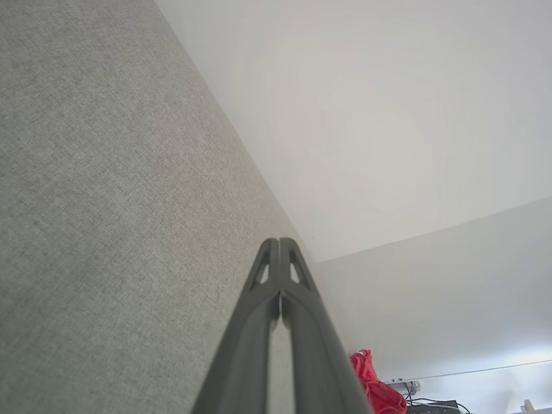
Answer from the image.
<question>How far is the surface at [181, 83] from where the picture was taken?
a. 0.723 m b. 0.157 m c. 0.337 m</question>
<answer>c</answer>
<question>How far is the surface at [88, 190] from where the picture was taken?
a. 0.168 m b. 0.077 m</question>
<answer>a</answer>
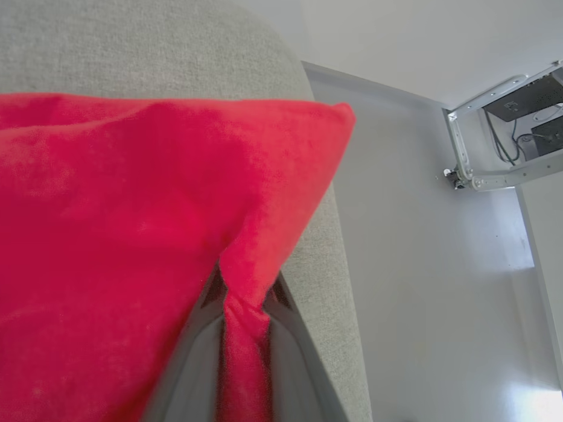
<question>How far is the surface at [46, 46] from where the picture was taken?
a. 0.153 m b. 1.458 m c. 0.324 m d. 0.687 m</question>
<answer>a</answer>
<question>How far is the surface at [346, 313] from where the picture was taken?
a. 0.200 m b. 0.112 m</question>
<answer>a</answer>
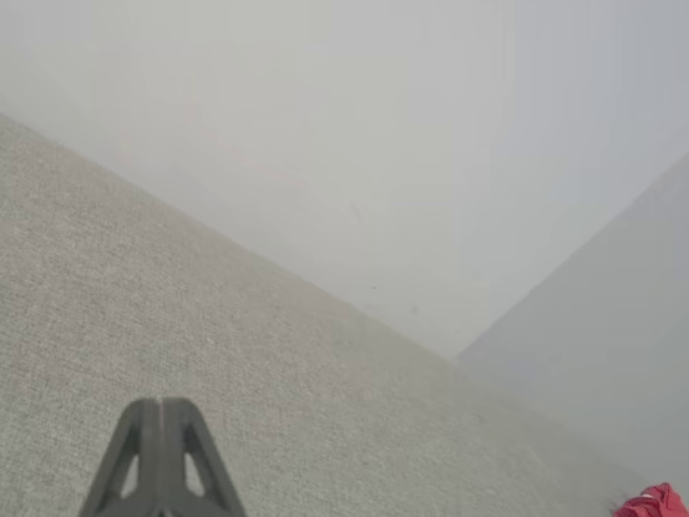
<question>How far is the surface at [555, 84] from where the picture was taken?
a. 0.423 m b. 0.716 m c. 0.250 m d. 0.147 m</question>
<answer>b</answer>
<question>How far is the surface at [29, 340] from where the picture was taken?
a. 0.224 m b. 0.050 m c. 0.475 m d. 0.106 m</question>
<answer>a</answer>
